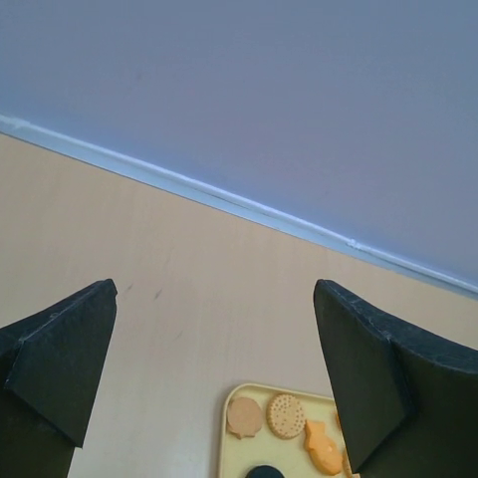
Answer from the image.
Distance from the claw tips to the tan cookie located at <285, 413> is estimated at 35.2 centimetres.
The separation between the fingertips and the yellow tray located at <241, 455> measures 33.6 centimetres.
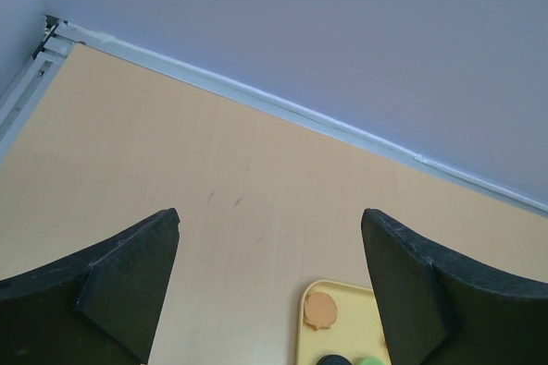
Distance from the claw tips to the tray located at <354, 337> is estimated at 34.4 centimetres.
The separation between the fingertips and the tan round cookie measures 31.0 centimetres.
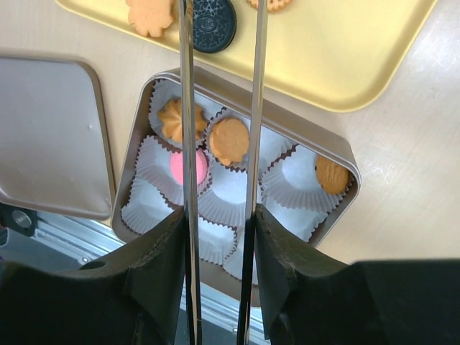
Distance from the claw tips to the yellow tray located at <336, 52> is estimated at 16.3 centimetres.
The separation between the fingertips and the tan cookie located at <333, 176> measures 12.4 centimetres.
